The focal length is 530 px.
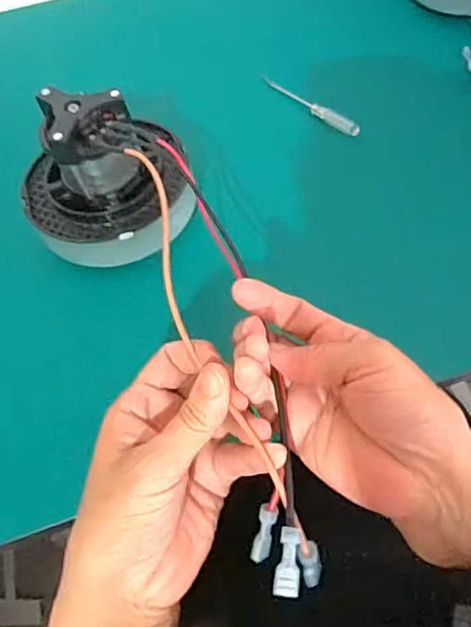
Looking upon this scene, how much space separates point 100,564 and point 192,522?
4.4 centimetres

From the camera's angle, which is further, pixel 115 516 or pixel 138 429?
pixel 138 429

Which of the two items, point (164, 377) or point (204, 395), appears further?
point (164, 377)

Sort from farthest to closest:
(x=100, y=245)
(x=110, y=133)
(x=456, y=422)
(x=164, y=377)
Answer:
(x=100, y=245) → (x=110, y=133) → (x=164, y=377) → (x=456, y=422)

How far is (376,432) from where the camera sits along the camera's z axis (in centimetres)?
23.4

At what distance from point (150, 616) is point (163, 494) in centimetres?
5.7

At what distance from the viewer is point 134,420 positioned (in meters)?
0.271

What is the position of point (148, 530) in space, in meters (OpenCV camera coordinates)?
(-0.036, 0.091, 0.240)

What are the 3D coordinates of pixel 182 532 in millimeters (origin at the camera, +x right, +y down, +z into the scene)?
(-23, 100, 261)

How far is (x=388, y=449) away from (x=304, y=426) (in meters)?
0.045

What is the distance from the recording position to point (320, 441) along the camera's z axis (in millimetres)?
254

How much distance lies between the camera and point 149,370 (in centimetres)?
28.3

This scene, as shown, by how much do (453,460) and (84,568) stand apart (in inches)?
6.43

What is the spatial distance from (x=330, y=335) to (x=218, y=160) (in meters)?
0.250

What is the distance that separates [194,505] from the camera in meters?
0.270

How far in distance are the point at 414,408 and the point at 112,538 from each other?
0.457ft

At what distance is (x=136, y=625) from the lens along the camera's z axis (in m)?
0.251

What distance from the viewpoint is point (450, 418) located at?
0.750 ft

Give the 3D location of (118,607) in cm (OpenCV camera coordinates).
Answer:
(-4.9, 12.4, 24.6)

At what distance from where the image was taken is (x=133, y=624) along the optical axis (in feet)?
0.819

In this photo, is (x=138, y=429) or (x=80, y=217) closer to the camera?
(x=138, y=429)

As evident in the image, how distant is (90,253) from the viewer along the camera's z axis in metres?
0.393

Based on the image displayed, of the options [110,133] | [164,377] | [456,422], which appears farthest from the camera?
[110,133]
